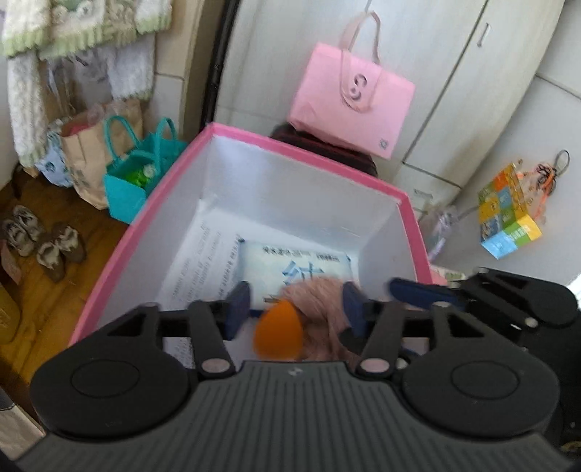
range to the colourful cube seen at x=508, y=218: 0.62m
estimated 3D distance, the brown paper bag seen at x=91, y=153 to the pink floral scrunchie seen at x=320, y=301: 0.86m
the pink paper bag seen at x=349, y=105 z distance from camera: 0.69m
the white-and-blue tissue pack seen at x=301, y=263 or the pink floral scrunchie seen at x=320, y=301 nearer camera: The pink floral scrunchie
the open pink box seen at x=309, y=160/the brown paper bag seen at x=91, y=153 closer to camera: The open pink box
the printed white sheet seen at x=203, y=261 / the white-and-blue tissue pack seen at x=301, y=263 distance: 0.10m
